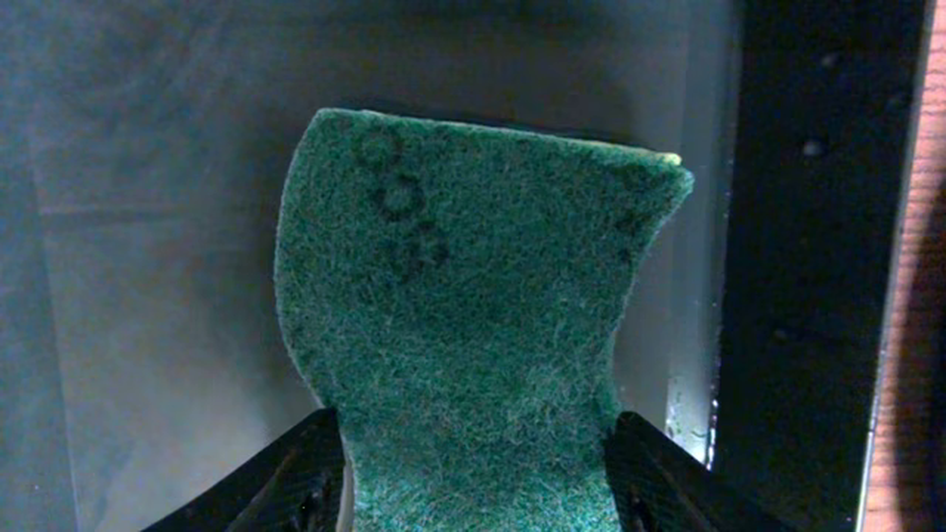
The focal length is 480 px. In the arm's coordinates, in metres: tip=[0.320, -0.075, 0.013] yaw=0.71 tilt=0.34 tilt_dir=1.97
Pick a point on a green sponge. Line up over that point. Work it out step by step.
Green sponge: pixel (473, 296)
Spot straight below the gripper: (471, 436)
Offset right in the image ≈ -0.001 m
Offset up in the image ≈ 0.028 m
Image right, in the arm's axes = (cos(yaw), sin(yaw)) = (cos(0.71), sin(0.71)) = (0.758, 0.652)
Image up, in the arm's axes = (-sin(yaw), cos(yaw)) = (-0.652, 0.758)
Move = offset right * image right + offset up * image up = -0.001 * (0.758, 0.652) + 0.028 * (-0.652, 0.758) = (-0.019, 0.021) m
New position = tip + move = (0.320, -0.075) + (-0.019, 0.021) = (0.301, -0.054) m
Length of the move = sqrt((-0.019)^2 + 0.021^2) = 0.028 m
Lined up before the move (within 0.02 m)? 0.028 >= 0.02, so no
